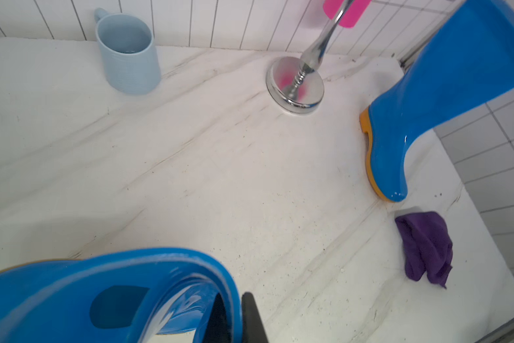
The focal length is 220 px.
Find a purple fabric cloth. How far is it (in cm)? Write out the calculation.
Location: (428, 244)
Edge pixels: (405, 255), (452, 245)
Span in the image = √((452 - 405)² + (255 - 245)²) = 48 px
True span ≈ 9.1 cm
Distance = focal length · true span / span in the image = 220 · 9.1 / 48 = 41.7 cm
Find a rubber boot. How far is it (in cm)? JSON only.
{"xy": [478, 58], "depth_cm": 35.2}
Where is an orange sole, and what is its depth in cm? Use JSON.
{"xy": [364, 119], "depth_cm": 54.2}
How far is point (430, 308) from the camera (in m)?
0.434
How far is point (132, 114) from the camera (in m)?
0.414
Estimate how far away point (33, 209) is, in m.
0.324
